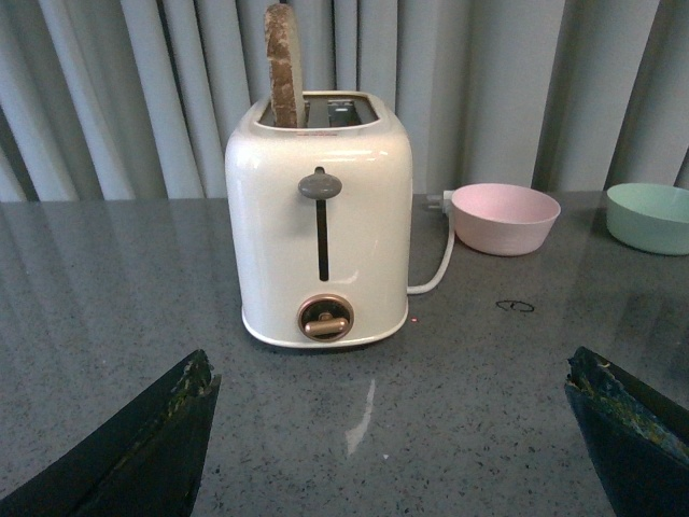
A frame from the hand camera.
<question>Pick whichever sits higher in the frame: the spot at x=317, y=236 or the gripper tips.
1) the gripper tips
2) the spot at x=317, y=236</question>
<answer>2) the spot at x=317, y=236</answer>
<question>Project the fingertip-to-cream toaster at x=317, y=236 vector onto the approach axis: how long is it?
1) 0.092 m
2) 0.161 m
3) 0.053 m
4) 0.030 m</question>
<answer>2) 0.161 m</answer>
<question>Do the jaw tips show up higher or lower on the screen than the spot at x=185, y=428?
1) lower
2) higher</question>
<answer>2) higher</answer>
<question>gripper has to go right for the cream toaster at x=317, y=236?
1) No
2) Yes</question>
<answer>1) No</answer>
